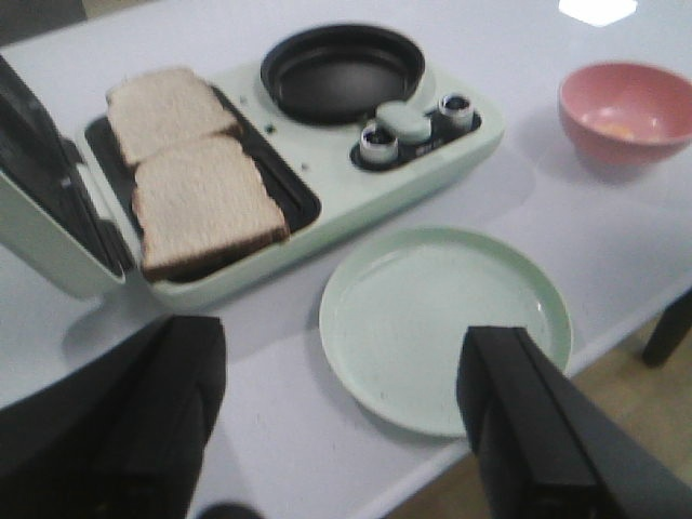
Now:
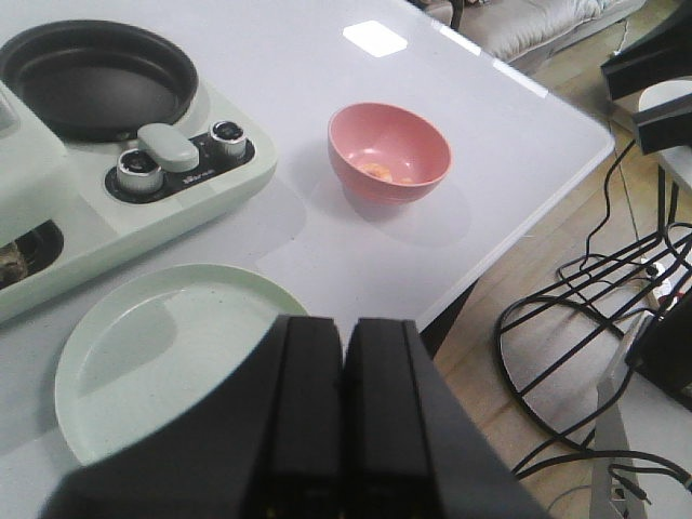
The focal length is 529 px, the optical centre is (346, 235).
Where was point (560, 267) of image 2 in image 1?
out of view
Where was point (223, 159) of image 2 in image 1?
[451, 130]
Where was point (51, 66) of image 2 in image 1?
[304, 67]
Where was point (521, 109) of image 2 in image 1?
out of view
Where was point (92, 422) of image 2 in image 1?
[350, 355]
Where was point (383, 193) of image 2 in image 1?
[624, 152]
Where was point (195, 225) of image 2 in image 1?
[426, 191]
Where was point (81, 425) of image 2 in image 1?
[341, 356]
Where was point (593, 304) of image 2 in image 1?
out of view
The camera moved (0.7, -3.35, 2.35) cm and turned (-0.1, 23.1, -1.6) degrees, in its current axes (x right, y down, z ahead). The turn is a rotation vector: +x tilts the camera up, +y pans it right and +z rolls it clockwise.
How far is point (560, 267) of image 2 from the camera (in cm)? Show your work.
In image 1: out of view, so can't triangulate
Depth by eye ≈ 178.7 cm
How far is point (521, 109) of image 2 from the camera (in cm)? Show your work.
In image 1: out of view, so can't triangulate
Depth by eye ≈ 78.6 cm
